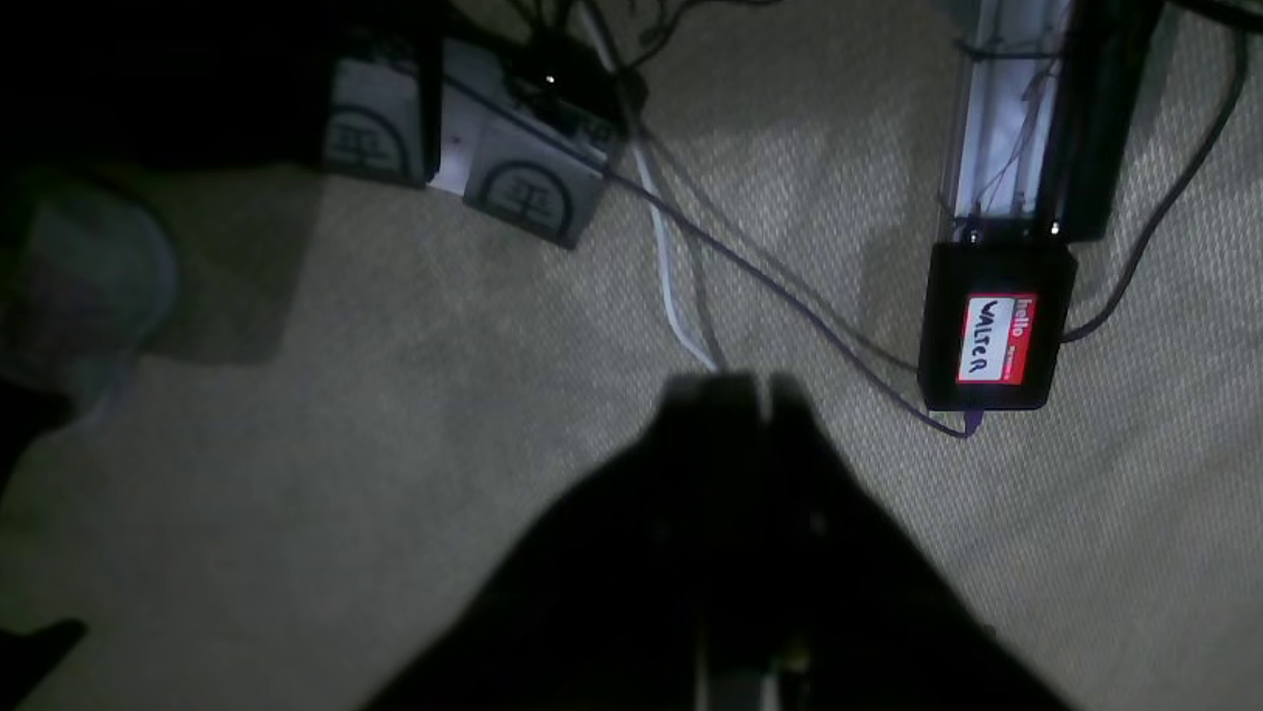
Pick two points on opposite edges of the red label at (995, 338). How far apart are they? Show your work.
Physical size ≈ 6.9 cm
Endpoints: (989, 382), (1002, 296)
Apparent size = √((1002 − 989)² + (382 − 296)²) = 87 px
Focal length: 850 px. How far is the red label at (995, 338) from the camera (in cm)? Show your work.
Distance from the camera = focal length × physical size ÷ apparent size = 850 × 6.9 ÷ 87 = 67.4 cm
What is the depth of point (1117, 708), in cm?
101.7
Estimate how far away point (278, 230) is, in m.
0.704
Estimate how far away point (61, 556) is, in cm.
92.0
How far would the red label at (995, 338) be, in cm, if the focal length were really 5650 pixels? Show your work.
Distance from the camera = focal length × physical size ÷ apparent size = 5650 × 6.9 ÷ 87 = 448.1 cm
